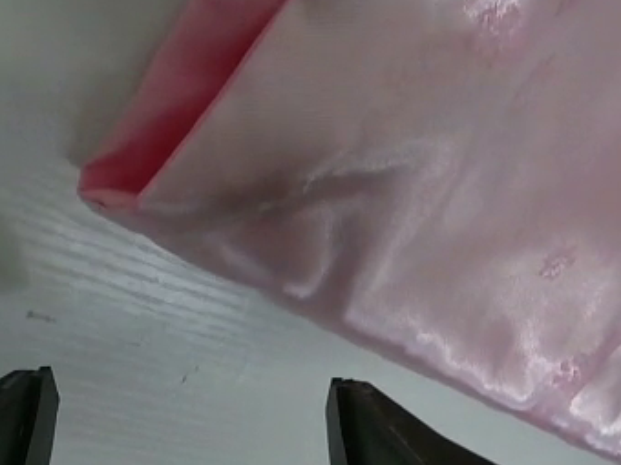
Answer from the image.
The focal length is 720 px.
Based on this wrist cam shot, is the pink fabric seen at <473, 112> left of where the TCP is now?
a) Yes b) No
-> b
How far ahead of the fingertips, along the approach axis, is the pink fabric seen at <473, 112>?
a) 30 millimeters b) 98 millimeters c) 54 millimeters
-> c
